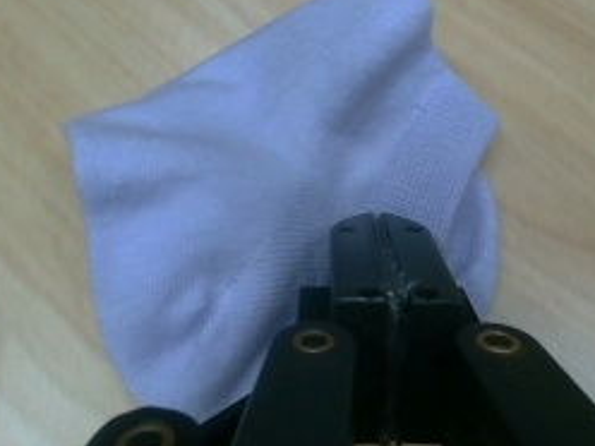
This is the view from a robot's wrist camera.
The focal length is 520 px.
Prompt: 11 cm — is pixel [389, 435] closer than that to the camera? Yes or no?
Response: yes

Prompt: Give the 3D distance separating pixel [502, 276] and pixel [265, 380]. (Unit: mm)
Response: ~70 mm

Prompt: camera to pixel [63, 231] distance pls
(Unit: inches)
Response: ~4.8 in

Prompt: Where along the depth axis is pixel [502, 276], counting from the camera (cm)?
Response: ~11.4 cm

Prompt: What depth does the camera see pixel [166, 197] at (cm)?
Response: ~10.0 cm

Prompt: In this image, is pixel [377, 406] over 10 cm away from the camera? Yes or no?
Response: no

